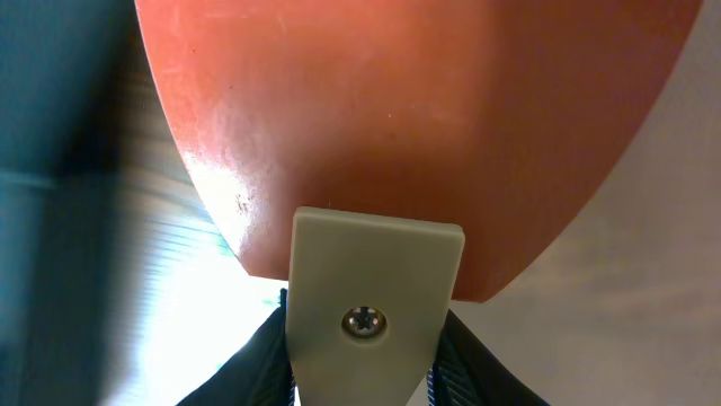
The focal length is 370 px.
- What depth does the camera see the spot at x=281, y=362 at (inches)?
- About 3.0 inches
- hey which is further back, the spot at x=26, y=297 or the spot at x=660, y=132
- The spot at x=660, y=132
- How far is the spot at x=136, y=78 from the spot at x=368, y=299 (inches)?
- About 9.2 inches
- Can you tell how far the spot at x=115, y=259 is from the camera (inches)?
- About 9.8 inches
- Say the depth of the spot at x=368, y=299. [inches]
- About 2.9 inches
